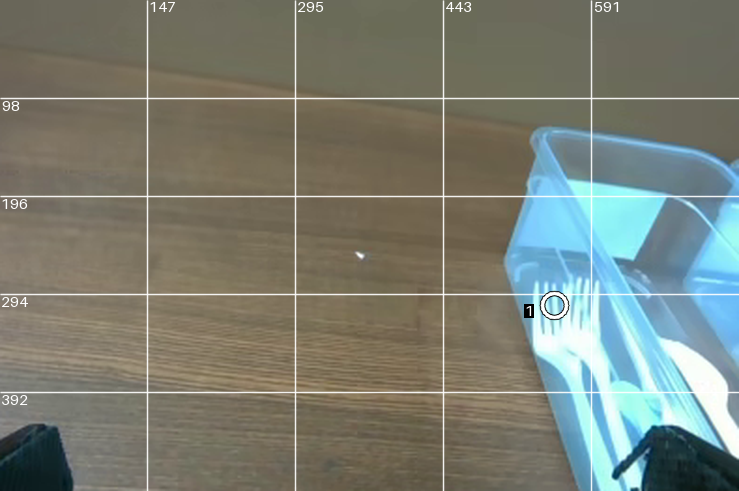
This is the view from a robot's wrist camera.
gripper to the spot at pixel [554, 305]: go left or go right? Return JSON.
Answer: {"estimate": "right"}
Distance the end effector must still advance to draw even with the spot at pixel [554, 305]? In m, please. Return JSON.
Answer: {"estimate_m": 0.216}
